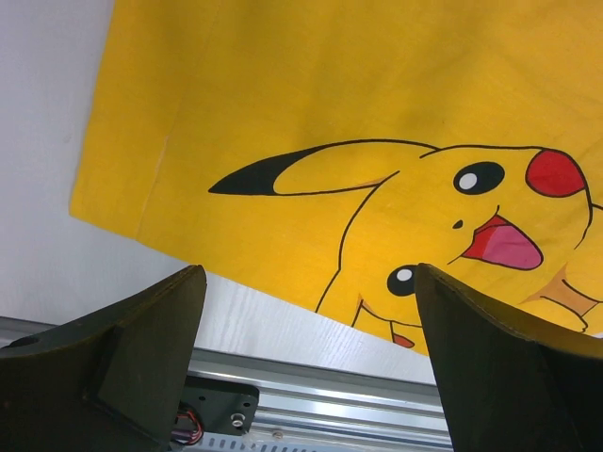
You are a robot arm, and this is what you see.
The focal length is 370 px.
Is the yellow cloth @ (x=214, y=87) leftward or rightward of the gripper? Left, that's it.
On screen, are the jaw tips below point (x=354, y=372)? No.
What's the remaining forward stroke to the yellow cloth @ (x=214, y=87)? Roughly 3.7 in.
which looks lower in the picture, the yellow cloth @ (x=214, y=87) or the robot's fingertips In the picture, the robot's fingertips appear lower than the yellow cloth @ (x=214, y=87).
